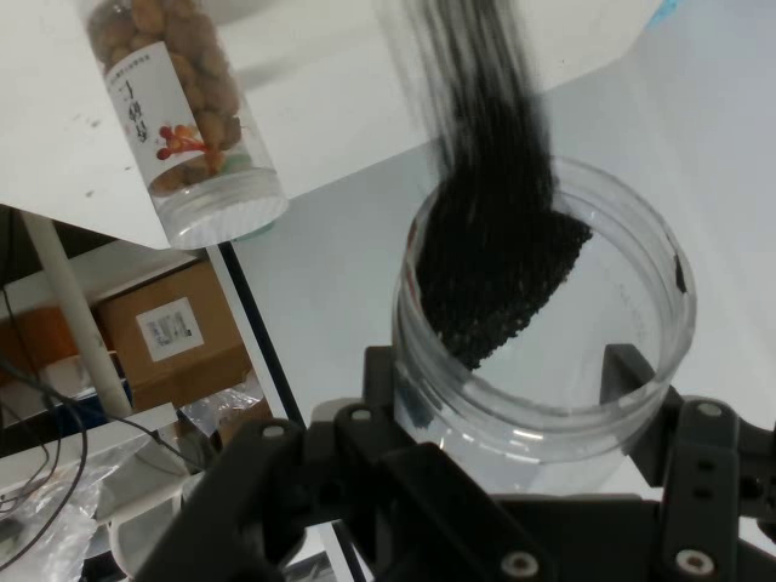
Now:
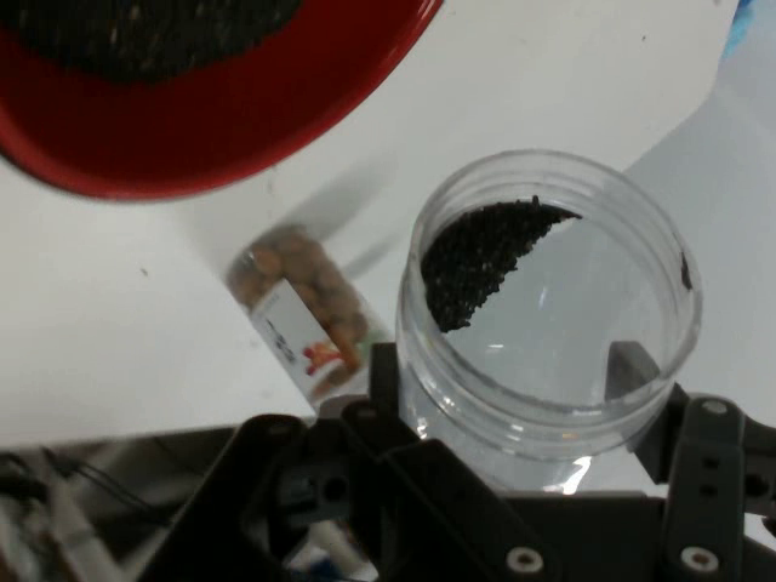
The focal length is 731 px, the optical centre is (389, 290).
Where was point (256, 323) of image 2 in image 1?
[111, 83]
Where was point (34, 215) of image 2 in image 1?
out of view
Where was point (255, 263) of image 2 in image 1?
[130, 13]
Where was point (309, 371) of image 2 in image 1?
[161, 154]
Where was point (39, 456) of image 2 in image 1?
out of view
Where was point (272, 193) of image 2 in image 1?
out of view
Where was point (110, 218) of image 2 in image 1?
out of view
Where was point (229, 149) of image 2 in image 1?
out of view
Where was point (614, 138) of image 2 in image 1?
[530, 59]
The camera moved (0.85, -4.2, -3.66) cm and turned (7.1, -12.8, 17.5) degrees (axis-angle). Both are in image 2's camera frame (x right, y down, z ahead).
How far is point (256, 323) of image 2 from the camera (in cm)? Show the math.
Match in image 1: (111, 83)
Lens distortion: small
Corrected for the turn = (111, 83) rotated by (-7.1, 12.8, -17.5) degrees = (256, 248)
Disparity in y = 248 − 323 = -75 px
Pixels from centre = 248 − 290 = -42 px
Depth = (focal length × move down − pixels from centre × move ahead) ÷ disparity = (731 × (-4.2) − (-42) × (-3.66)) ÷ (-75) = (-3070.2 − 153.72) ÷ (-75) = -3223.92 ÷ (-75) = 43.0 cm
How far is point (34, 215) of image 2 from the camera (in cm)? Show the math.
Match in image 1: out of view, so can't triangulate
Depth by eye ≈ 30.0 cm
